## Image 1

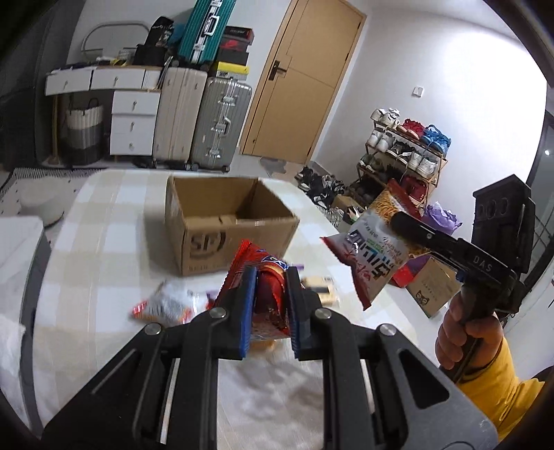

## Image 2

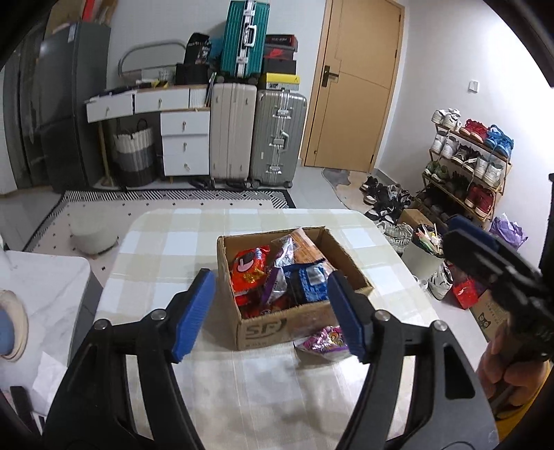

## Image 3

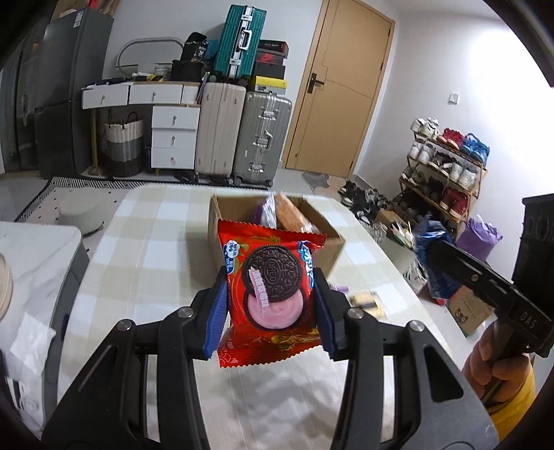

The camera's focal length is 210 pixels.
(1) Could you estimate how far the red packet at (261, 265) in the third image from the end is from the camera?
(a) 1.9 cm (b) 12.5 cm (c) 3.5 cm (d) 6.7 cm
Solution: b
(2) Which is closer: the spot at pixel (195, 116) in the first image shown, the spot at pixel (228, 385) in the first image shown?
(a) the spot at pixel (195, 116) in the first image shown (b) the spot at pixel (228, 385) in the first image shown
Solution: b
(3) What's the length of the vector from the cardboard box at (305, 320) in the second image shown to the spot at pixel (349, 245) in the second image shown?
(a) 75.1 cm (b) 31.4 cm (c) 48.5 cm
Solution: b
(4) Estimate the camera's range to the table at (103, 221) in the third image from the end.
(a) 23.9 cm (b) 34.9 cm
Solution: b
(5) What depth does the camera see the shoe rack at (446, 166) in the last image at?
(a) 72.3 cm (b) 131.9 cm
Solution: b
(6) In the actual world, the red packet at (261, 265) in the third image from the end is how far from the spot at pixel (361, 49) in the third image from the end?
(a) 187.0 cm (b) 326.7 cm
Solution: b
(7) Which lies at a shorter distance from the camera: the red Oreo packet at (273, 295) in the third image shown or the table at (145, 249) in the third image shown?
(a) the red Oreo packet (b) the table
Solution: a
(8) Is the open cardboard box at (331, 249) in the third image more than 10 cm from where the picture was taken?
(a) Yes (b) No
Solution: a
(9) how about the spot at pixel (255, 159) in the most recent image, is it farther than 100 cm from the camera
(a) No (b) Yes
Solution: b
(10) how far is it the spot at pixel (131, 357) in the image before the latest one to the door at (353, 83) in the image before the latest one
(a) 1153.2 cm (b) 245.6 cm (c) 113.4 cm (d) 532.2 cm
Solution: b
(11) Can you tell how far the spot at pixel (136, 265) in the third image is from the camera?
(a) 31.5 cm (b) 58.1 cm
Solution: a
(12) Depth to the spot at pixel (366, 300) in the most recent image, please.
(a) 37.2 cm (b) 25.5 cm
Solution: a
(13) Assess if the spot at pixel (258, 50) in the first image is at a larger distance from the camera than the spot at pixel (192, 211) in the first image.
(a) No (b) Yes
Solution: b
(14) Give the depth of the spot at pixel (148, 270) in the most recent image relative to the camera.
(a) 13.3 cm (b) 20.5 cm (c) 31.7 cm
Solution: c
